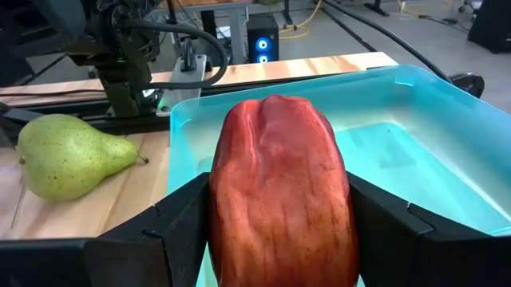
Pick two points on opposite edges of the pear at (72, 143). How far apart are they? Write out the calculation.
Physical size ≈ 7.3 cm
Endpoints: (57, 114), (95, 186)
Apparent size = √((95 − 57)² + (186 − 114)²) = 81 px
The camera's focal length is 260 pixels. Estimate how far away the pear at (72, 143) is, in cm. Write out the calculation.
Depth = focal length × physical size / apparent size = 260 × 7.3 / 81 = 23.4 cm
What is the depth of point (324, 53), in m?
2.62
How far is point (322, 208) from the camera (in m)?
0.08
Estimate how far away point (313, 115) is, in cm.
8.8
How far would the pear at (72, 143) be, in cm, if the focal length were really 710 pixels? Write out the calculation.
Depth = focal length × physical size / apparent size = 710 × 7.3 / 81 = 64.0 cm
